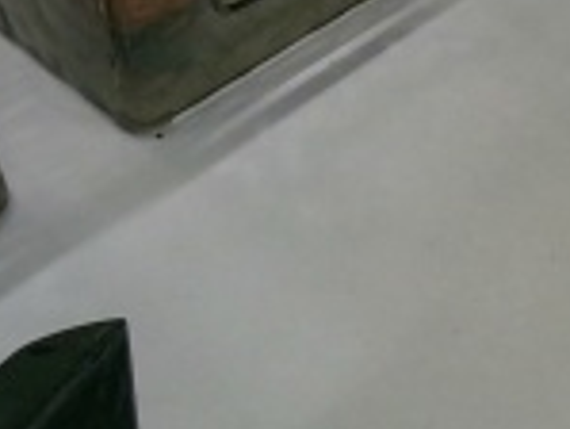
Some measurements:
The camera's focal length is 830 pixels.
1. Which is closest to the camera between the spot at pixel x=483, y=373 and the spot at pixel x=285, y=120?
the spot at pixel x=483, y=373
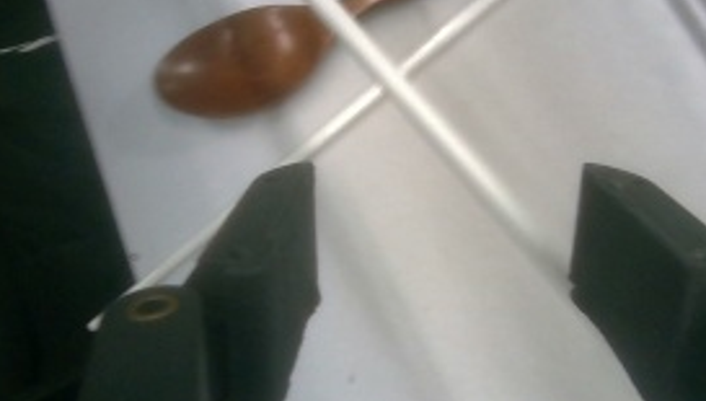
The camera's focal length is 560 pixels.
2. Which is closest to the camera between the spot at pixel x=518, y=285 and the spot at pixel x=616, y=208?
the spot at pixel x=616, y=208
